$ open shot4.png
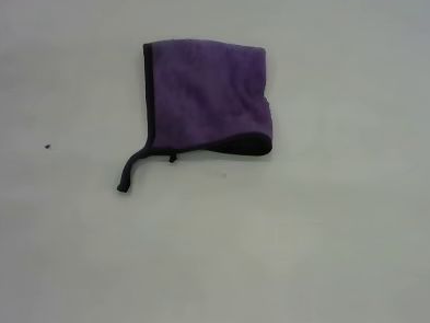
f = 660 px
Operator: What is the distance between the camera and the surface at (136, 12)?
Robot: 26.0 in.
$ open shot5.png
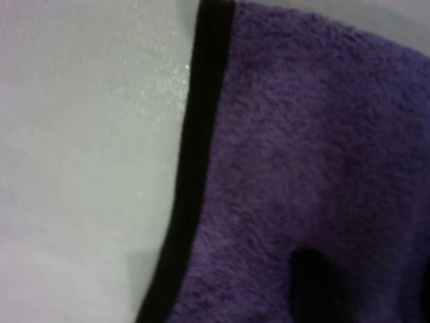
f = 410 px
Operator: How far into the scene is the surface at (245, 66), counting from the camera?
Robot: 4.2 in.
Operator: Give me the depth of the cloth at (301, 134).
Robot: 4.4 in.
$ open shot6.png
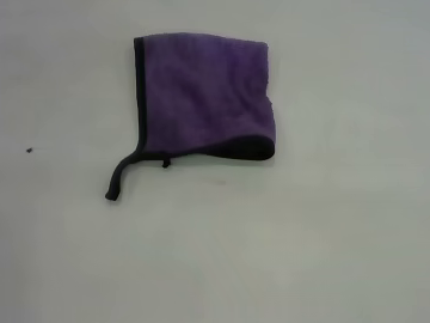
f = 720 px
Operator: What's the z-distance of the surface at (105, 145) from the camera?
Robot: 22.7 in.
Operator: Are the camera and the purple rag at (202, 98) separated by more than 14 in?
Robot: Yes.
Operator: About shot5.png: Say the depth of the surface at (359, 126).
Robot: 4.4 in.
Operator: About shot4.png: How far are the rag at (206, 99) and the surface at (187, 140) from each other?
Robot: 1.8 in.
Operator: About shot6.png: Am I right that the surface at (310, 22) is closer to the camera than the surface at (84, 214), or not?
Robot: No.
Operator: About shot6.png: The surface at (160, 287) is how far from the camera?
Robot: 20.0 in.
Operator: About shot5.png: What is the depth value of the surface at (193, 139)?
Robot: 4.3 in.
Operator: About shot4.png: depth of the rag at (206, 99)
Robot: 23.0 in.
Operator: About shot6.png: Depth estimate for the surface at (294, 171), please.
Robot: 22.0 in.
